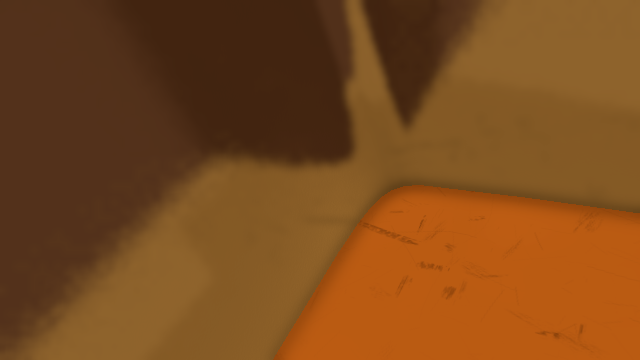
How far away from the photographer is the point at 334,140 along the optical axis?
0.139 meters

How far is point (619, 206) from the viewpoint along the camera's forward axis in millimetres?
125

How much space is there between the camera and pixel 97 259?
0.270 ft

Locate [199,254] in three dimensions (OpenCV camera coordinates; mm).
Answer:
(-28, 17, 102)

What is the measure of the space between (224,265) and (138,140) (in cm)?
3.8

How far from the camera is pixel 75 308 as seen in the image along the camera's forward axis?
0.262 ft

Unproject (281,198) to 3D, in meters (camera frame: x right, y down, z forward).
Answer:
(-0.011, 0.005, 0.123)

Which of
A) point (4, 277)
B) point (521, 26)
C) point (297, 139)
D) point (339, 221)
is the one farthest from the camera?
point (339, 221)

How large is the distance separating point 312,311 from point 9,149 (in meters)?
0.094

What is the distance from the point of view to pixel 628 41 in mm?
95

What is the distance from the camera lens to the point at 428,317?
0.122 metres

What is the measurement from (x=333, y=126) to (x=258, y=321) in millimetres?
62

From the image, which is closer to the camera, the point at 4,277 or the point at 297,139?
the point at 4,277

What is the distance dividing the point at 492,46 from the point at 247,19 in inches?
2.43

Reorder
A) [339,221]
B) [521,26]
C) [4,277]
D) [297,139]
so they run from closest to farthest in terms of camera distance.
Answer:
[4,277] < [521,26] < [297,139] < [339,221]

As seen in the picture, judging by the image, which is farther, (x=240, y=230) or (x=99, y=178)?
(x=240, y=230)

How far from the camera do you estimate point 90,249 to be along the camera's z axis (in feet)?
0.265

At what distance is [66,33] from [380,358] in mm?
103

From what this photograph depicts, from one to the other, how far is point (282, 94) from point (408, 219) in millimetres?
64

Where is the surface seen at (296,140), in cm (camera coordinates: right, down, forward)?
(-0.7, -1.1, 12.5)

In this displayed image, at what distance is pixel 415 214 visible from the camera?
15.2 cm

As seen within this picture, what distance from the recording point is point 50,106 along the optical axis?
7.3 cm
